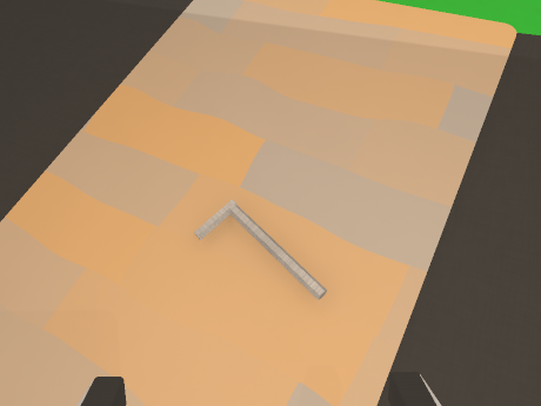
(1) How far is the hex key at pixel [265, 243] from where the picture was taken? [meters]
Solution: about 0.245 meters
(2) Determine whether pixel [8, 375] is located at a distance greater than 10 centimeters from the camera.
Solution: yes
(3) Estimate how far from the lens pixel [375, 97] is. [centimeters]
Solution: about 29.2 centimeters
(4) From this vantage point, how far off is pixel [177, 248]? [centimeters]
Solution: about 25.9 centimeters
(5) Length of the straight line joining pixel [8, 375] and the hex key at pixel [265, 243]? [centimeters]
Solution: about 16.1 centimeters
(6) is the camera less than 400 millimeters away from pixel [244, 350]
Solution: yes
